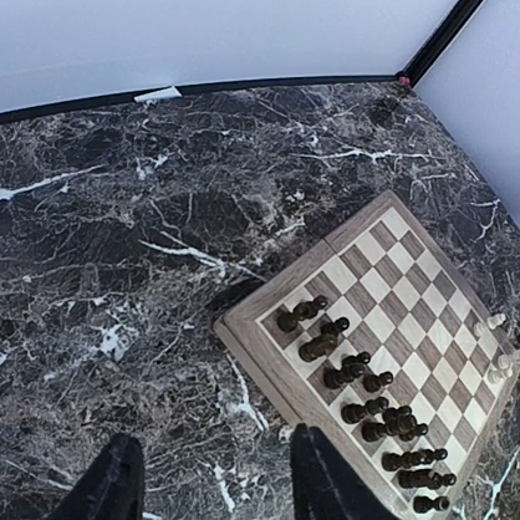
> How far is the chessboard at (x=383, y=276) in front of your fingers, counting only the direction they point?
approx. 29.2 cm
> Measure the sideways offset of the chessboard at (x=383, y=276) from the jaws.
17.6 cm to the right
